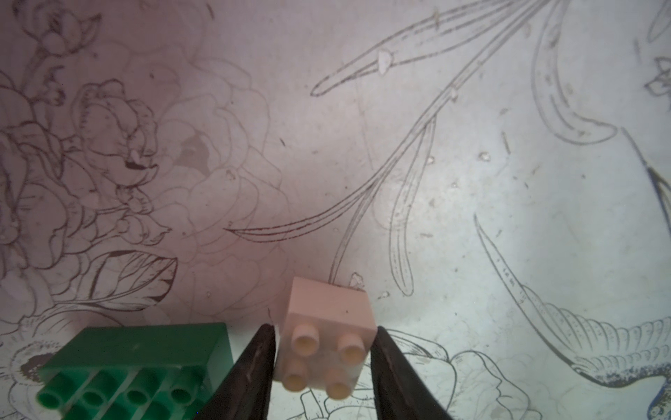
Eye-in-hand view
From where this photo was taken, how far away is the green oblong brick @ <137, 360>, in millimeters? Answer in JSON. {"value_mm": 89}
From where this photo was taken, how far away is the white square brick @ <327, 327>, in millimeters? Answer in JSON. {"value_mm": 81}
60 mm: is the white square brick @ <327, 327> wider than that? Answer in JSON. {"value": false}
